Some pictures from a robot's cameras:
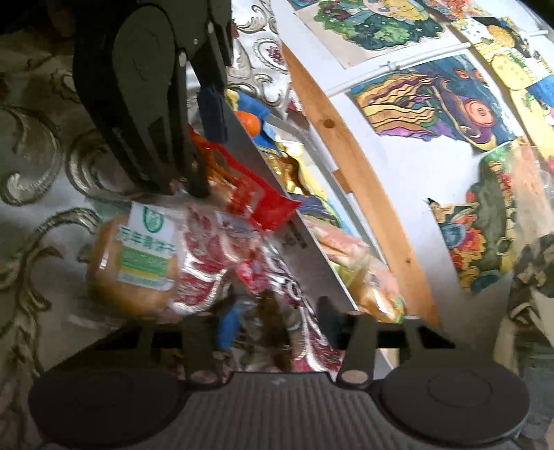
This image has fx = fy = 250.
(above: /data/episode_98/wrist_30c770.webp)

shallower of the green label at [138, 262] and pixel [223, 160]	the green label at [138, 262]
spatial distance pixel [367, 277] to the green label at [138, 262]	183 millimetres
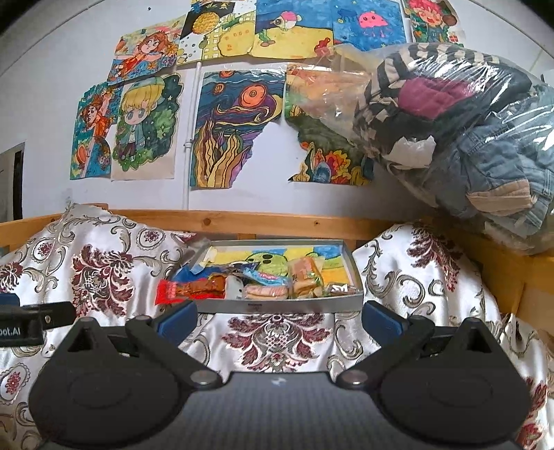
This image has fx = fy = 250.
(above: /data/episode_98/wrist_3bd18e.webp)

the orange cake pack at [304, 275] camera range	432 millimetres
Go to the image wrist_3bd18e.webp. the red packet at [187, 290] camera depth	428 millimetres
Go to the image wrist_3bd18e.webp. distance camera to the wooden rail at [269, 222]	644 millimetres
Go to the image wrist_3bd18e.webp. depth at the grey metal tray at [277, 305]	412 millimetres
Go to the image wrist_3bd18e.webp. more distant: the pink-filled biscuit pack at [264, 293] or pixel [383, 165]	pixel [383, 165]
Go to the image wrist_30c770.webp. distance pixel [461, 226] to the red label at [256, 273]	478 millimetres
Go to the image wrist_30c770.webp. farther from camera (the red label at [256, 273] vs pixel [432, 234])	pixel [432, 234]
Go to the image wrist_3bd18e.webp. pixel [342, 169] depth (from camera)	679 millimetres
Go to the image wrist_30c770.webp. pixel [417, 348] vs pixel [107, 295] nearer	pixel [417, 348]
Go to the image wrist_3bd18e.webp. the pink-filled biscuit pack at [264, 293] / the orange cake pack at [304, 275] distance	75 millimetres
